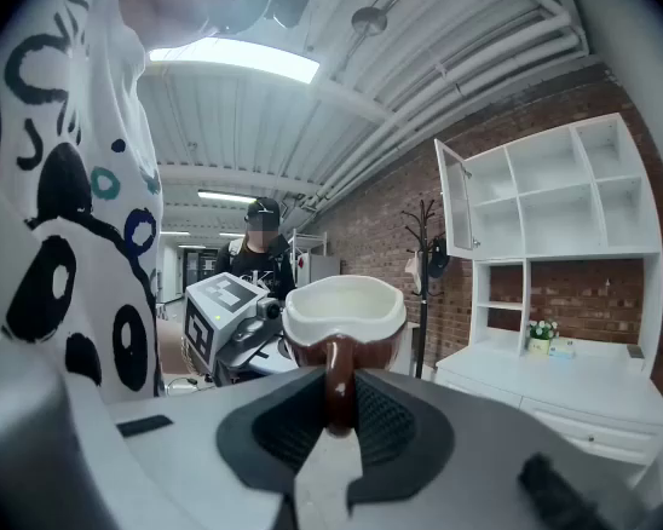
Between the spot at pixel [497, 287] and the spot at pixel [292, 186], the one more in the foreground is the spot at pixel [497, 287].
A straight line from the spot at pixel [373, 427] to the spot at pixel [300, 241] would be 3.71 meters long.
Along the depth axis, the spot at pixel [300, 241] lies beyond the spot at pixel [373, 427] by 3.61 meters.
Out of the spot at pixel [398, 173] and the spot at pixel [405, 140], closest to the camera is the spot at pixel [405, 140].
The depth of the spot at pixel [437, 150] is 0.83 meters.
